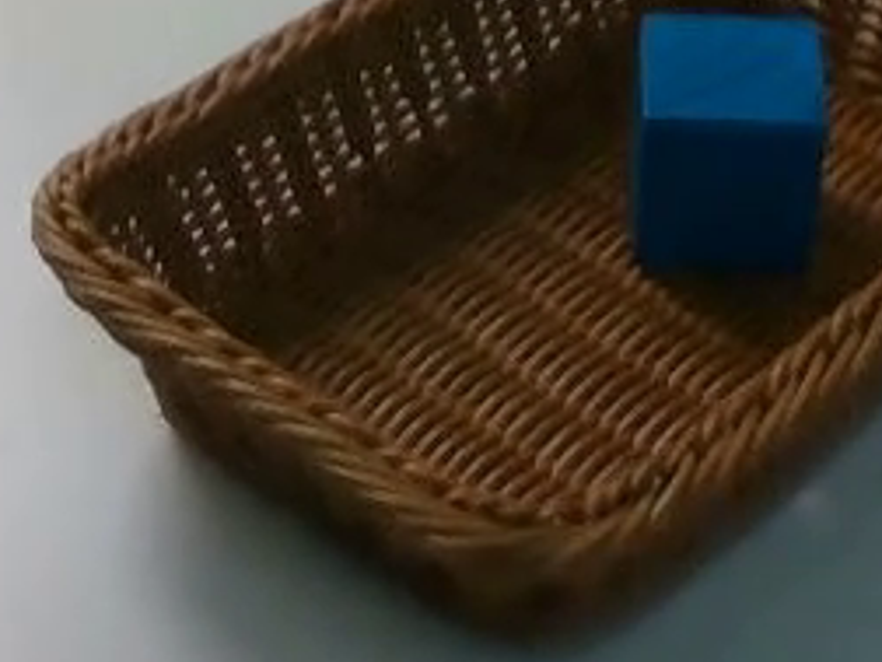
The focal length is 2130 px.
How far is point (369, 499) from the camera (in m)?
0.481
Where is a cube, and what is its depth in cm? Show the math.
Position in the image: (726, 141)
Edge pixels: (728, 15), (728, 271)
Apparent span = 271 − 15 = 256 px
True span ≈ 7.4 cm
Depth = focal length × true span ÷ apparent span = 2130 × 7.4 ÷ 256 = 61.6 cm
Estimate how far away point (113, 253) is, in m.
0.542
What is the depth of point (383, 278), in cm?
62.4
